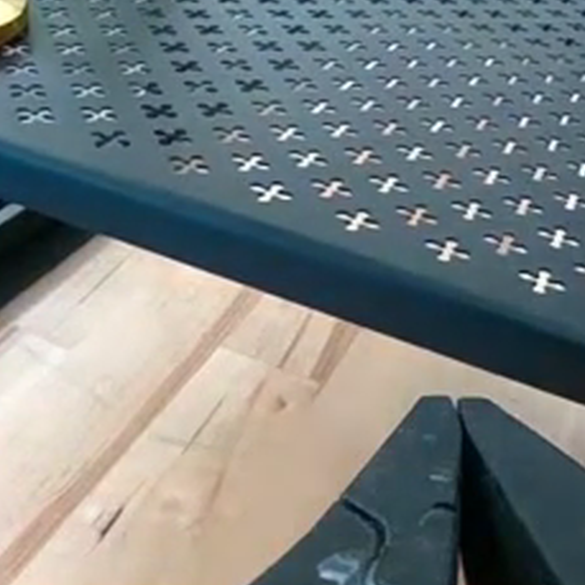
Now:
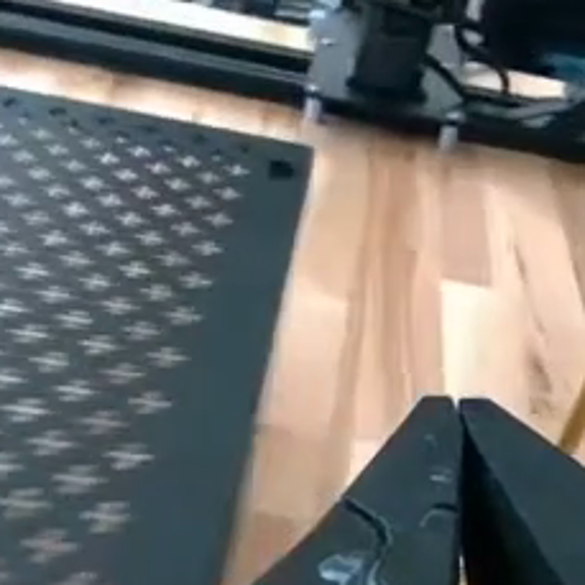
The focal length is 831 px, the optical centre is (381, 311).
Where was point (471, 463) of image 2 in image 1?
on the gripper
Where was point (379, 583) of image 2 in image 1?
on the gripper
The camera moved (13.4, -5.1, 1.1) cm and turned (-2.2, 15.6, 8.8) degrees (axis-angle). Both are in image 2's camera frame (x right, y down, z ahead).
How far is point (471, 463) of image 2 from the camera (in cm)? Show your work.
Same point in image 1: it moves with the camera, so can't triangulate
Depth by eye ≈ 8.6 cm
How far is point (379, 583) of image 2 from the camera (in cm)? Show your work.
Same point in image 1: it moves with the camera, so can't triangulate
Depth by eye ≈ 6.1 cm
